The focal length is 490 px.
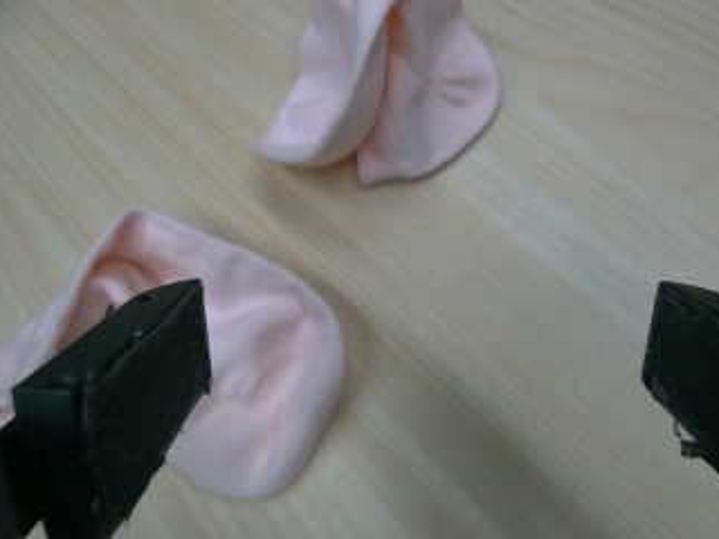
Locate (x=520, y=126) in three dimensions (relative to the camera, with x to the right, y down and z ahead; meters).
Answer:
(0.061, -0.054, 0.182)

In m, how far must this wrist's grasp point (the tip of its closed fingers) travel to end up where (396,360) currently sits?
0.058

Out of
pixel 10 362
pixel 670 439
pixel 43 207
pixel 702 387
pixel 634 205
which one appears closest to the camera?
pixel 702 387

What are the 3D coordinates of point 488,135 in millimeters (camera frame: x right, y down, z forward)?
(49, -51, 184)

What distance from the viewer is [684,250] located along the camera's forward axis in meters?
0.157

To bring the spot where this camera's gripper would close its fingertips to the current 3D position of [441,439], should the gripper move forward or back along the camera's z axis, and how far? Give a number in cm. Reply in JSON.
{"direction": "forward", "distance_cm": 4.2}

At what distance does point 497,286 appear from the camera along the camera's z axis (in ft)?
0.542

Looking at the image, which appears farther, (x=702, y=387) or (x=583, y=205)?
(x=583, y=205)

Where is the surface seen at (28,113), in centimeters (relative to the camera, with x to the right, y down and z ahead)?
(-15.3, -7.2, 23.2)

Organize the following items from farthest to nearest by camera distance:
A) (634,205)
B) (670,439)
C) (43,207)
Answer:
(43,207) > (634,205) > (670,439)

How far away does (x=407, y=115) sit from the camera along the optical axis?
188mm

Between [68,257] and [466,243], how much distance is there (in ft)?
0.519

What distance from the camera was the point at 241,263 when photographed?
17.2 cm

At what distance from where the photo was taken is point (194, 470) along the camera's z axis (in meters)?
0.162

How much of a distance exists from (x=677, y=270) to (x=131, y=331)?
16.1 centimetres

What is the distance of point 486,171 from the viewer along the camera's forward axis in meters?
0.179

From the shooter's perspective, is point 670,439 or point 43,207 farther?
point 43,207

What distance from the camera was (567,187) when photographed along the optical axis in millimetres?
171

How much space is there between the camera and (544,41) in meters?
0.192

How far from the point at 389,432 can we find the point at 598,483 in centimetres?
6.4

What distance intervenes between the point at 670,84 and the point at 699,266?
0.072 m

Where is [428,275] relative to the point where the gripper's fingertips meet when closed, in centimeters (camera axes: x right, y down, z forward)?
(1.0, -0.4, 5.9)

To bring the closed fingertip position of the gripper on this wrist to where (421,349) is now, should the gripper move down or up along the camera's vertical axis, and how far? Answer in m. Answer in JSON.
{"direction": "down", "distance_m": 0.020}

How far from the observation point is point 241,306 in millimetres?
172

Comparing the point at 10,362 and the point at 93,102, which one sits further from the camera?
the point at 93,102

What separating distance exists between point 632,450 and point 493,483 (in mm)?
43

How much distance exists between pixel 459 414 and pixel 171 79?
18.8 cm
